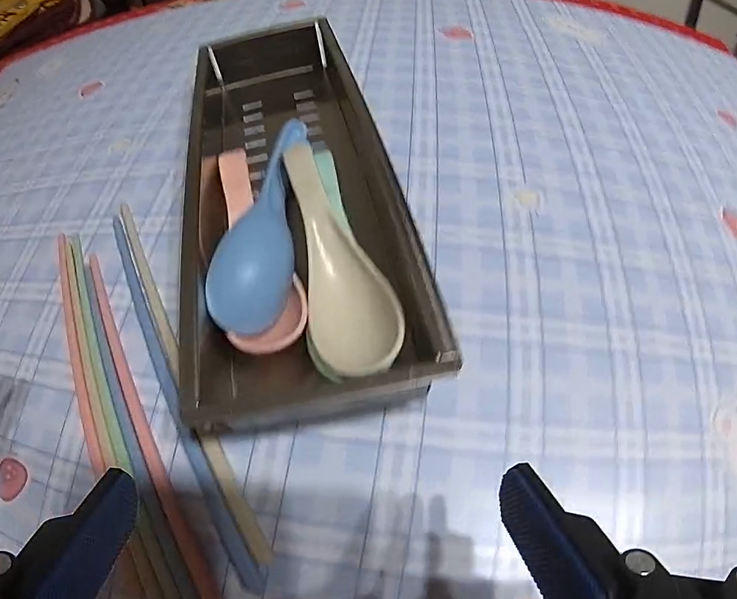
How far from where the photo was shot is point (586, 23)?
0.370 meters

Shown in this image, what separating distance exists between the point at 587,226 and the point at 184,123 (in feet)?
0.911

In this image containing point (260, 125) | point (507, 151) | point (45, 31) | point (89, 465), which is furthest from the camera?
point (45, 31)

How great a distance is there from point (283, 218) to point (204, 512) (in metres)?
0.137

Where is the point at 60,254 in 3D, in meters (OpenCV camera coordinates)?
(-0.193, -0.033, 0.237)

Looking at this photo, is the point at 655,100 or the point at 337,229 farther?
the point at 655,100

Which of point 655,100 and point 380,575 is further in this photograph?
point 655,100

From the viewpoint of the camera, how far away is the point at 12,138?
336 millimetres

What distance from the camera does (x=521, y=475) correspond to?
100 mm

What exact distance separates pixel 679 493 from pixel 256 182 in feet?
0.894

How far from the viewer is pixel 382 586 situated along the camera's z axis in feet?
0.470

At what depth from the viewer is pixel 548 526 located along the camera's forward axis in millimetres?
81

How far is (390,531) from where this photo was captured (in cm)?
15.4

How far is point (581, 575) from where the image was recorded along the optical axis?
6.6cm

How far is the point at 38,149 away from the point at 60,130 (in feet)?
0.089

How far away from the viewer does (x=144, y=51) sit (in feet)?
1.259

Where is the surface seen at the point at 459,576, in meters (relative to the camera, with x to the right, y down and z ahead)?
(0.037, 0.102, 0.144)

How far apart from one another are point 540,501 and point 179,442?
151mm

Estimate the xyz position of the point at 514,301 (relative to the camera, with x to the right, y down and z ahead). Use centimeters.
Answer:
(6.8, 0.0, 20.4)

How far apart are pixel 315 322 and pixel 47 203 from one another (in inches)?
9.78

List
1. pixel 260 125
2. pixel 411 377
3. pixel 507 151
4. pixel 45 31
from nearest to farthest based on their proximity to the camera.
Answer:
pixel 411 377 < pixel 507 151 < pixel 260 125 < pixel 45 31

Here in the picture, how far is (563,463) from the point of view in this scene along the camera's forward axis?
0.537ft

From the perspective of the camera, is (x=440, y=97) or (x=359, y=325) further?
(x=440, y=97)
